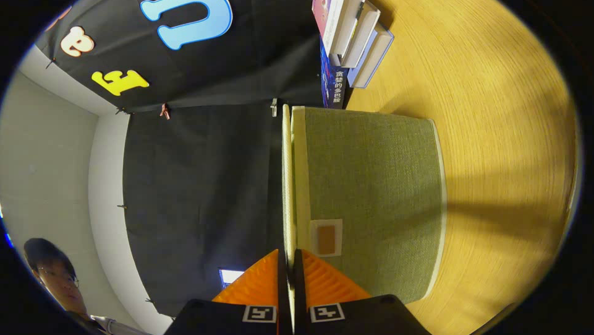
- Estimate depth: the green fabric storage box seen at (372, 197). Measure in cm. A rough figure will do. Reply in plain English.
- Relative to the camera, the green fabric storage box seen at (372, 197) sits at a depth of 18 centimetres.
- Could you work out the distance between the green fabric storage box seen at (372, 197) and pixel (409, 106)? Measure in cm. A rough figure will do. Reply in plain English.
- Taking depth into account, the green fabric storage box seen at (372, 197) and pixel (409, 106) are 19 centimetres apart.
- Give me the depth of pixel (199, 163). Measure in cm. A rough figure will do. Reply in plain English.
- Along the camera's viewing axis, pixel (199, 163) is 108 centimetres out.
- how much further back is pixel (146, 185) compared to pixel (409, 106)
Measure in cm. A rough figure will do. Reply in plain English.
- Behind pixel (409, 106), at a greater camera distance, sits pixel (146, 185), by 80 centimetres.
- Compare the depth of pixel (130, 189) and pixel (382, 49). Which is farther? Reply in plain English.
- Looking at pixel (130, 189) and pixel (382, 49), the one further back is pixel (130, 189).
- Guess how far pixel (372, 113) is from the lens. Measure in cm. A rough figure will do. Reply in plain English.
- The depth of pixel (372, 113) is 19 centimetres.
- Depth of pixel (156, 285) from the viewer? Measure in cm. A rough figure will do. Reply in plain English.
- From where the picture was taken, pixel (156, 285) is about 93 centimetres away.
